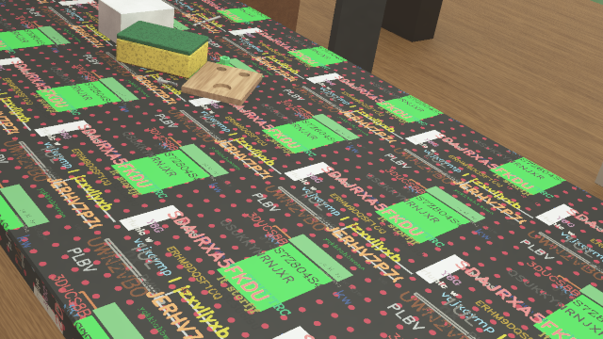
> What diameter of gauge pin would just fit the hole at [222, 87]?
2.3 centimetres
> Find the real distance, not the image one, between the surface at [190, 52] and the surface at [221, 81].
5.3 centimetres
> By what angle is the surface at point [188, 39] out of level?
0 deg
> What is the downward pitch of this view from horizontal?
29 deg
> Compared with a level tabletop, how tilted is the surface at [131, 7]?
1 deg
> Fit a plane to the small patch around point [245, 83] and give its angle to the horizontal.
0 deg
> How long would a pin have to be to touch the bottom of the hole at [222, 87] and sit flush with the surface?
0.5 centimetres
